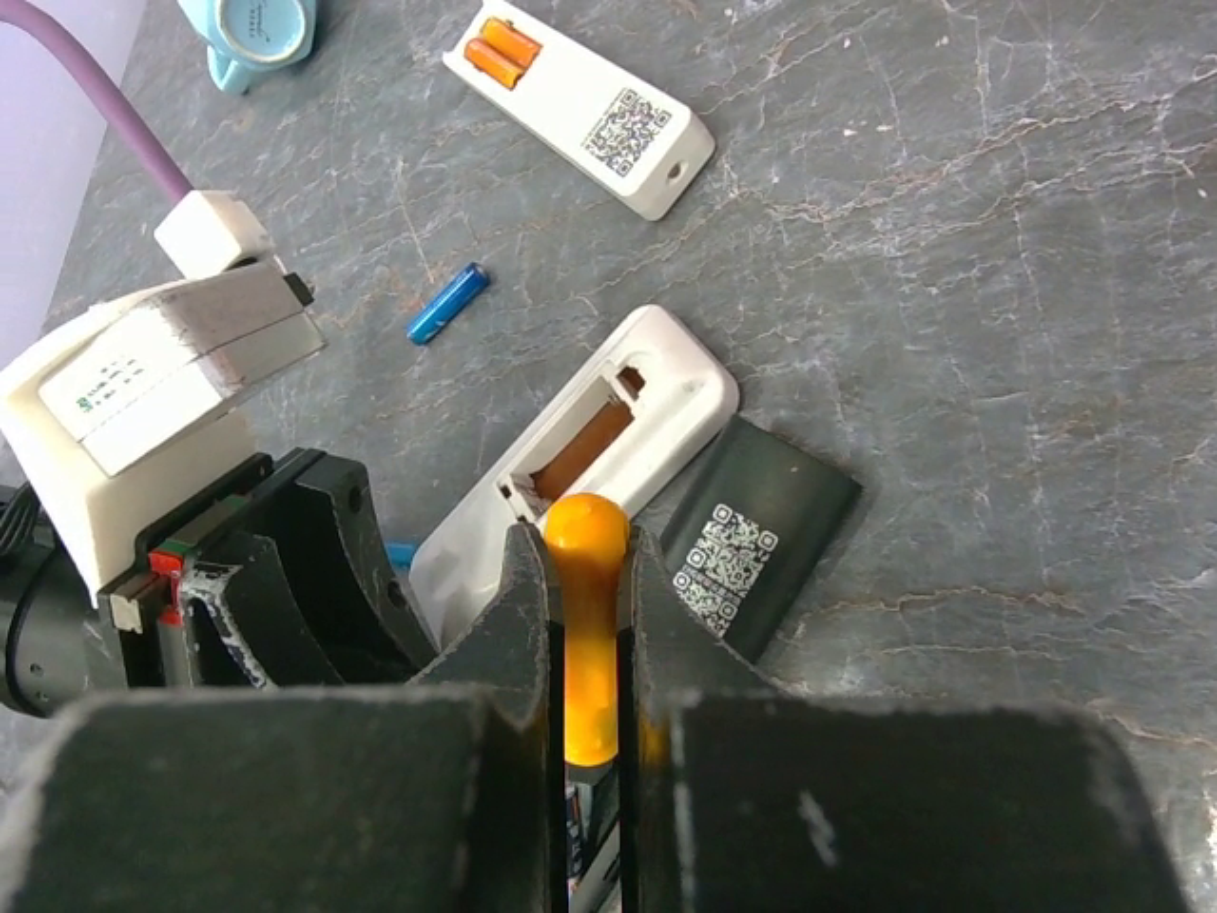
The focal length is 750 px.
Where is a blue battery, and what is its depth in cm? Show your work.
Position in the image: (470, 284)
Opposite edges: (410, 340), (484, 269)
Size in the image = sqrt((484 - 410)^2 + (340 - 269)^2) = 103 px
Real size ≈ 4.4 cm
Depth = focal length * real size / size in the image = 750 * 4.4 / 103 = 32.0 cm
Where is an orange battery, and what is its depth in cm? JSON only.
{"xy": [480, 52], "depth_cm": 31.1}
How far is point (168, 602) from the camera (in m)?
0.166
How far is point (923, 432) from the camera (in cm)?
19.3
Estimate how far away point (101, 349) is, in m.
0.140
